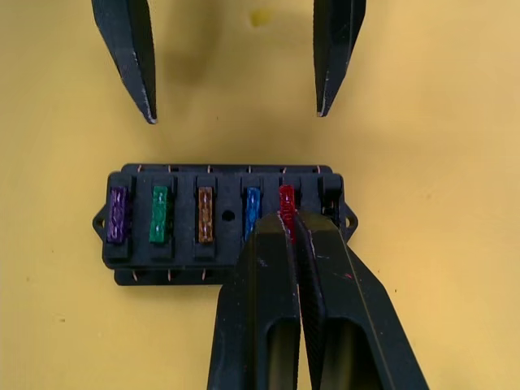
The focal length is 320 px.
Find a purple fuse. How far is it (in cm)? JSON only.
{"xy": [116, 231], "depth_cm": 10.8}
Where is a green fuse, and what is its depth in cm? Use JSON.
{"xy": [158, 227], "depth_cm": 10.8}
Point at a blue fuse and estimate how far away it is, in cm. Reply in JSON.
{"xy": [253, 203], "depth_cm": 11.4}
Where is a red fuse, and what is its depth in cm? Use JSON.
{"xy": [288, 203], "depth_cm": 10.6}
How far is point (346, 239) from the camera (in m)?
0.141
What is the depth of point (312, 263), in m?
0.068
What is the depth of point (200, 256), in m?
0.111
